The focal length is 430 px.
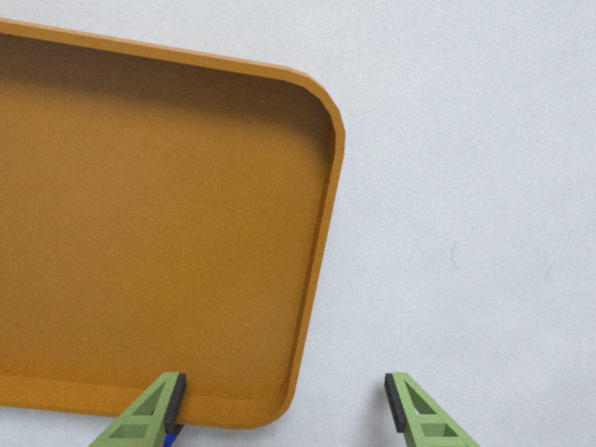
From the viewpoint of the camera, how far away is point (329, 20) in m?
0.099

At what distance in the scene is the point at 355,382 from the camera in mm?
141

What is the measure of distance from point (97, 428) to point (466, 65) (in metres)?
0.158

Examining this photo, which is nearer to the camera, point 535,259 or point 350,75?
point 350,75

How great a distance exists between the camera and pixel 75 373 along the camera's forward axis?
0.437 ft

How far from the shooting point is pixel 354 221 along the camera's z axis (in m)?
0.118

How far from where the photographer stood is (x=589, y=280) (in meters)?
0.128

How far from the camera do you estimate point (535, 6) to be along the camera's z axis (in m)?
0.098

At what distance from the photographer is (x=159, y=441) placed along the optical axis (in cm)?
10.9

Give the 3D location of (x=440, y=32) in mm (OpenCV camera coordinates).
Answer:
(33, -44, 100)

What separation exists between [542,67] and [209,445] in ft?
0.500

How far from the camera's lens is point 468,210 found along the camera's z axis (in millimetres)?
118

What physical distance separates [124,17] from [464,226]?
10.0cm

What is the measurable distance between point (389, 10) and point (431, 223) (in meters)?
0.055

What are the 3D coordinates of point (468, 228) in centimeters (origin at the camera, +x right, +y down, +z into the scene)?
(4.7, 0.1, 12.0)

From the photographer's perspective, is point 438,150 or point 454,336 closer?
point 438,150

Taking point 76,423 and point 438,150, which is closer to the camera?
point 438,150
